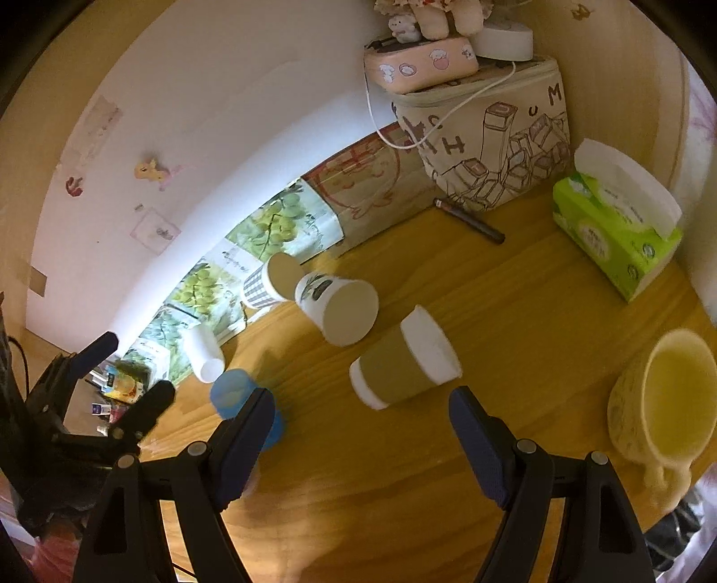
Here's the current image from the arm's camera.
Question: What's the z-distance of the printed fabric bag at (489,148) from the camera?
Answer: 229mm

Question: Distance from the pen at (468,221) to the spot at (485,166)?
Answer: 72mm

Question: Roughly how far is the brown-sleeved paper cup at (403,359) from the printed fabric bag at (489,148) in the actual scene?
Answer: 231mm

